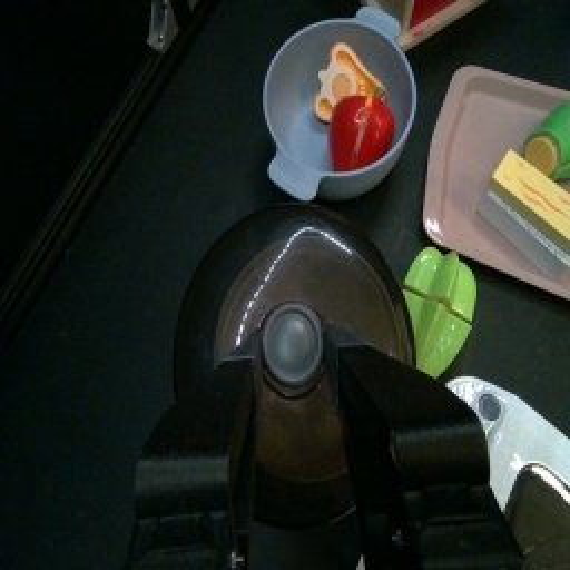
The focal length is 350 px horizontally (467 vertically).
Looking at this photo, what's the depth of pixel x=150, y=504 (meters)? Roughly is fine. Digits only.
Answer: 0.07
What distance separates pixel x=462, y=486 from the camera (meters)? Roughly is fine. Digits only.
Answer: 0.07
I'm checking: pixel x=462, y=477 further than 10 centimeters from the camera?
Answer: No
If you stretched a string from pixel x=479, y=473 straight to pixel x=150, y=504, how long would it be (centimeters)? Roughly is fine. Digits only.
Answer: 7
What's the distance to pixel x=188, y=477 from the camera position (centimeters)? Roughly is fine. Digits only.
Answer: 7
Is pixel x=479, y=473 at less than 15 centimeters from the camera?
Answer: Yes
